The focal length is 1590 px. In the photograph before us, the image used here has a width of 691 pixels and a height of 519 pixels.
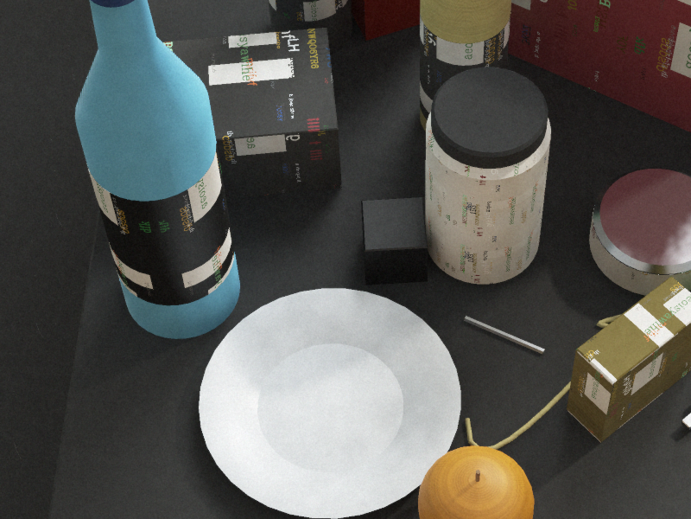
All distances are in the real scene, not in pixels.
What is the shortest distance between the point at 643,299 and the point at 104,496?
346 millimetres

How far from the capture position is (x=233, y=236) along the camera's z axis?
1.07m

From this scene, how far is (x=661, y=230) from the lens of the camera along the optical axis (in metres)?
1.02

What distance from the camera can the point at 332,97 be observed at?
1052 mm

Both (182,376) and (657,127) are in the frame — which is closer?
(182,376)

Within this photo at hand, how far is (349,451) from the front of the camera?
972mm

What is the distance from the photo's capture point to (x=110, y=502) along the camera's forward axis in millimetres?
964

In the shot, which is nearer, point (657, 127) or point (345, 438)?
point (345, 438)

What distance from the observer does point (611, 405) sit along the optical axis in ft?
3.07

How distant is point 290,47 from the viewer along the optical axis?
107.8 centimetres

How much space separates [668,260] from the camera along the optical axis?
1005 millimetres

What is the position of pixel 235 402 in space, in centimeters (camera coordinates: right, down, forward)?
(-6.8, 8.9, 98.7)

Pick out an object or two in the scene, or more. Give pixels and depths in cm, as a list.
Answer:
- jar (485, 174): 94.2 cm

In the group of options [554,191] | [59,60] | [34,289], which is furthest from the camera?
[59,60]

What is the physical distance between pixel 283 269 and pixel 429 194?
0.12 metres

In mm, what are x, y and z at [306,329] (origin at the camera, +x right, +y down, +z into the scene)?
(-25, 45, 1017)

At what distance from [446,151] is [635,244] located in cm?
15.3

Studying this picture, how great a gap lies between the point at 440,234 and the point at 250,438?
177 mm
